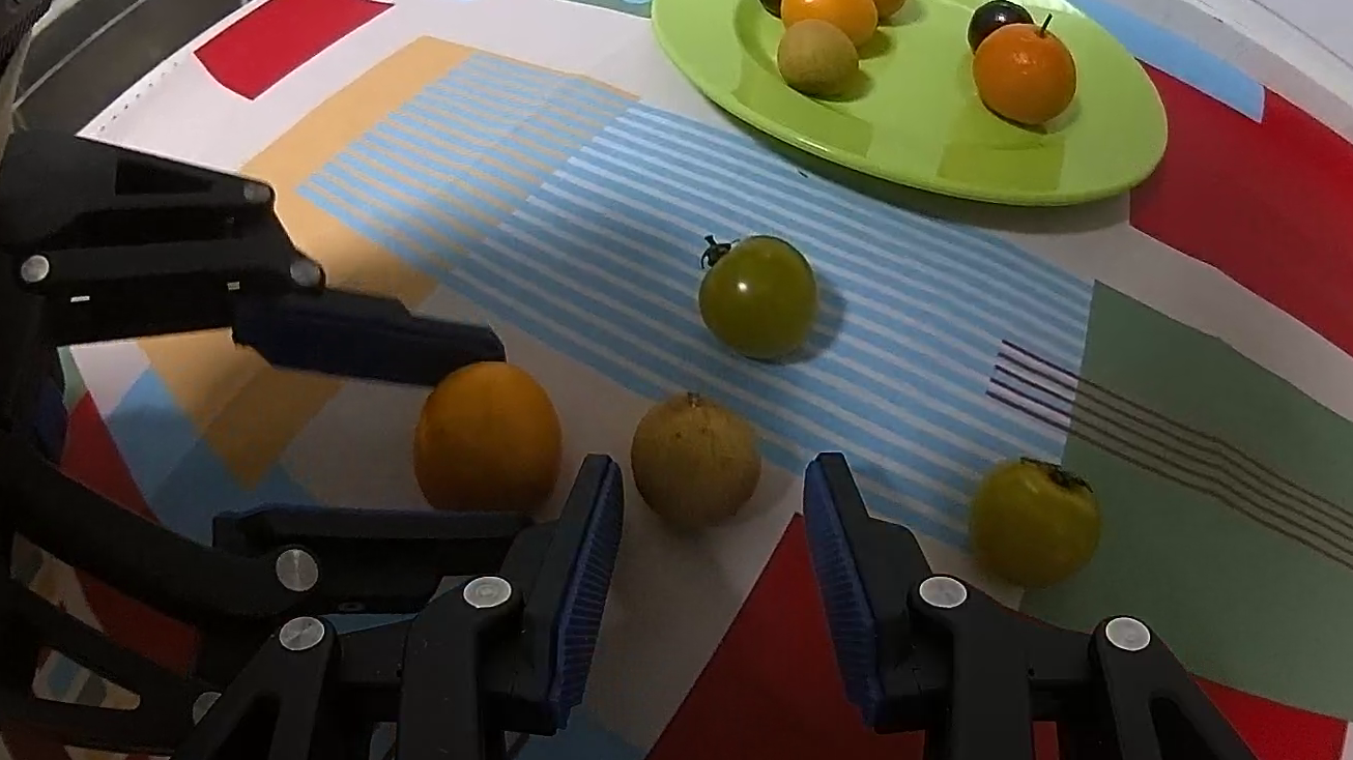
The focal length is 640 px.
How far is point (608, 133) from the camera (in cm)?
20.9
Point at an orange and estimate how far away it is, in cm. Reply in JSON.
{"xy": [484, 438], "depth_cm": 11.2}
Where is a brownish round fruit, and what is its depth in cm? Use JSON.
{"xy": [696, 460], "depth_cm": 11.5}
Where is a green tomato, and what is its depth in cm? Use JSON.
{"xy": [756, 298], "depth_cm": 14.1}
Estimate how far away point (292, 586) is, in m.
0.073
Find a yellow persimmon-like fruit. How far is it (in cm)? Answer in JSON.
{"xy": [1037, 523], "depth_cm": 10.7}
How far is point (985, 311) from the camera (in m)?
0.166
